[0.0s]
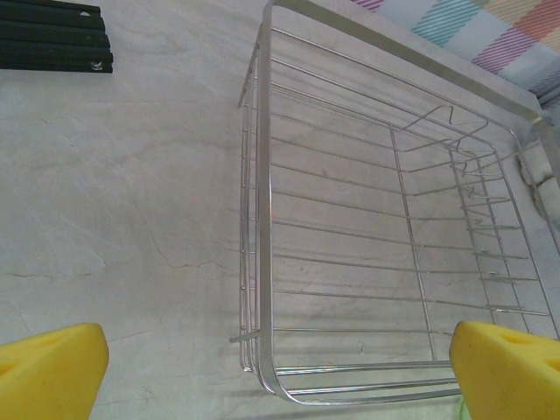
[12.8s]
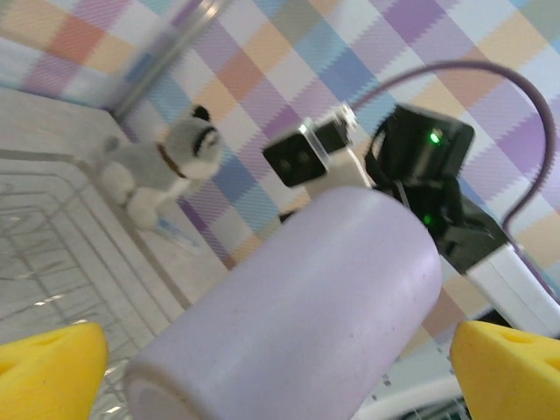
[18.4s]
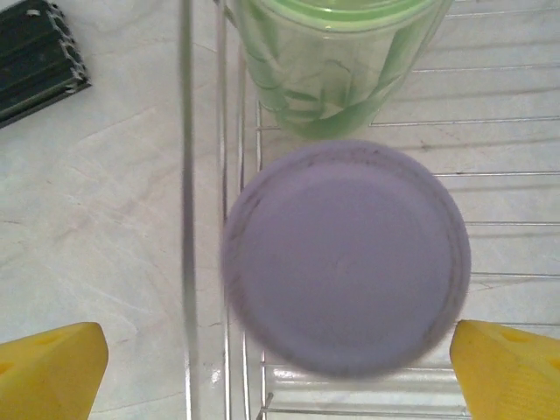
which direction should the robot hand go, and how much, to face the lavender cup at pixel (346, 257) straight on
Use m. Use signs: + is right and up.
+0.016, +0.027
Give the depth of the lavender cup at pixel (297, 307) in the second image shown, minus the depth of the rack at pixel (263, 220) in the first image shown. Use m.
-0.086
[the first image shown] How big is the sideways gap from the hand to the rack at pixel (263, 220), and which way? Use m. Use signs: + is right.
-0.007
